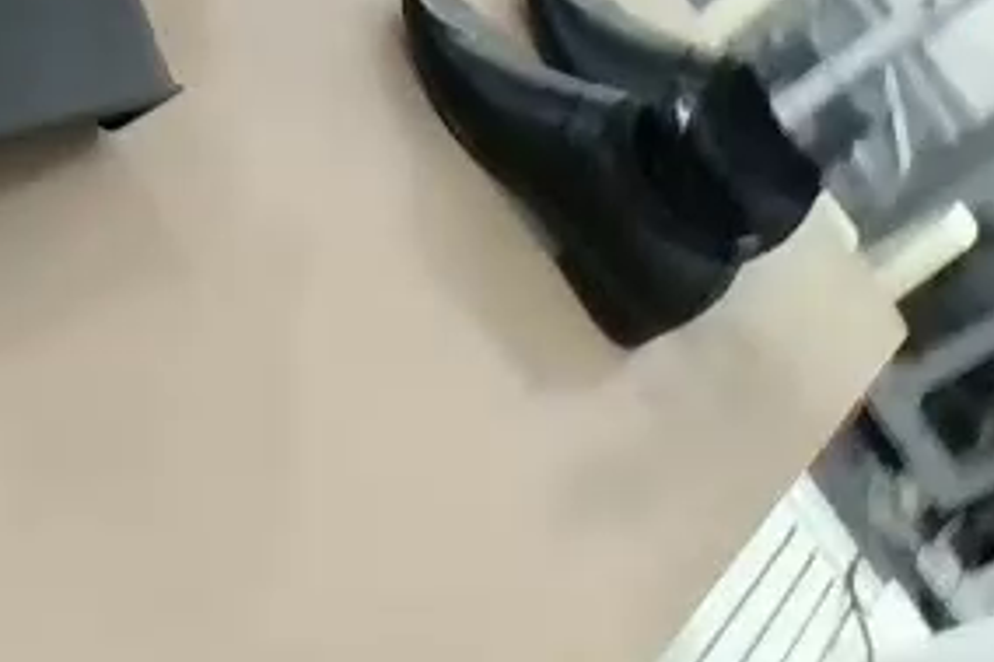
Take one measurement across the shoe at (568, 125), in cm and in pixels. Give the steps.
Physical size ≈ 22.4 cm
Endpoints: (489, 22), (706, 306)
Size in the image = √((706 − 489)² + (306 − 22)²) = 357 px
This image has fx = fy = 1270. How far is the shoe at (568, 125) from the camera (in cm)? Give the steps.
Distance = focal length × physical size / size in the image = 1270 × 22.4 / 357 = 79.7 cm
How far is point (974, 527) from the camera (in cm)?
301.7
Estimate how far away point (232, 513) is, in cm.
53.7
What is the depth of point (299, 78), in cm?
68.4
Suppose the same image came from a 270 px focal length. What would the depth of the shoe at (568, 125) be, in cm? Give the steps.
Distance = focal length × physical size / size in the image = 270 × 22.4 / 357 = 16.9 cm
